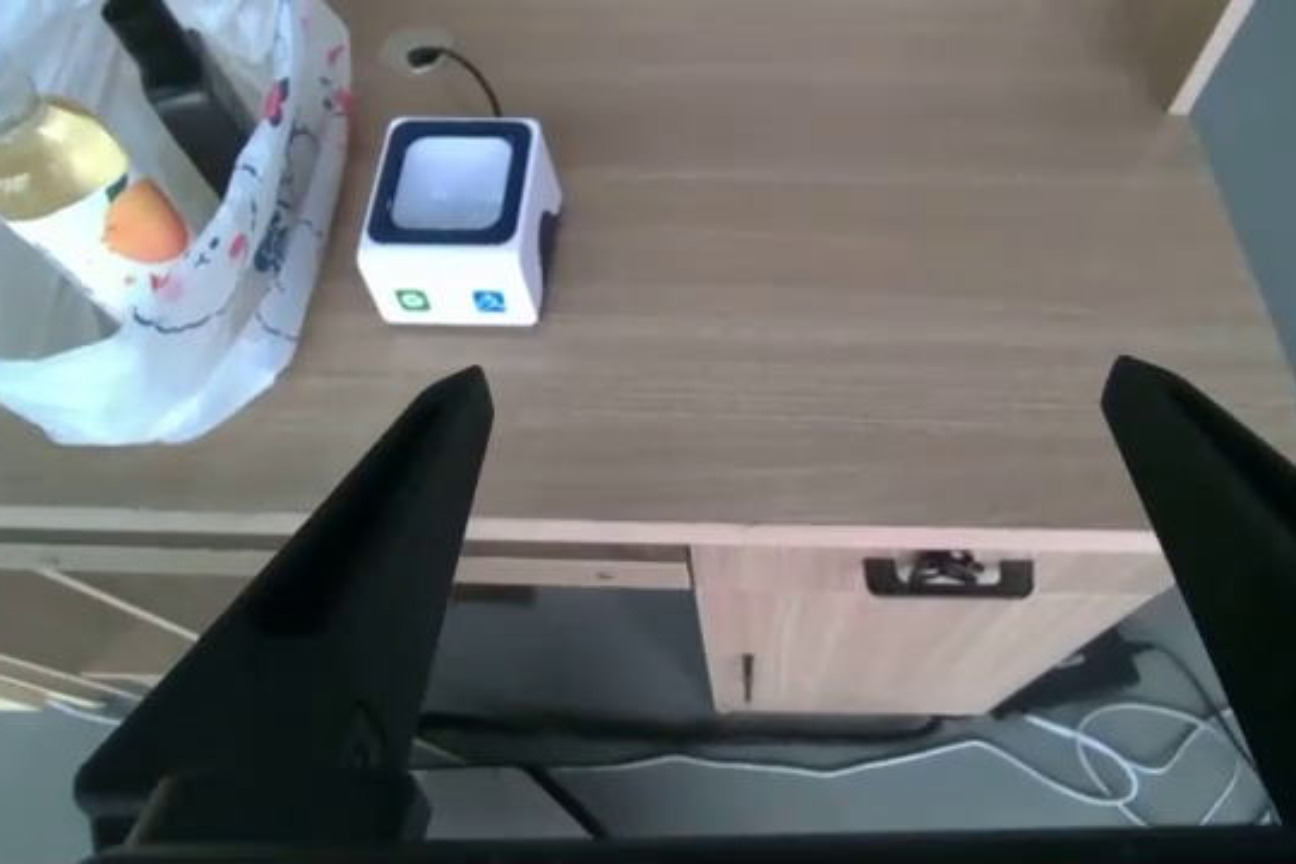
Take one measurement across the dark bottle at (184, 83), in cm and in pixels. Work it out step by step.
Physical size ≈ 4.1 cm
Edges: (154, 104), (214, 65)
Size in the image = √((214 − 154)² + (104 − 65)²) = 72 px
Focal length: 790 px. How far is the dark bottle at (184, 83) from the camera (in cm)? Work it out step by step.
Depth = focal length × physical size ÷ size in the image = 790 × 4.1 ÷ 72 = 45.0 cm
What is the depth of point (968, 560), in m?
0.467
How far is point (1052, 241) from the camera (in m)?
0.512
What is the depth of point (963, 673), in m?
0.791
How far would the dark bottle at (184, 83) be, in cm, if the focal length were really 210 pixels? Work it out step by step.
Depth = focal length × physical size ÷ size in the image = 210 × 4.1 ÷ 72 = 12.0 cm
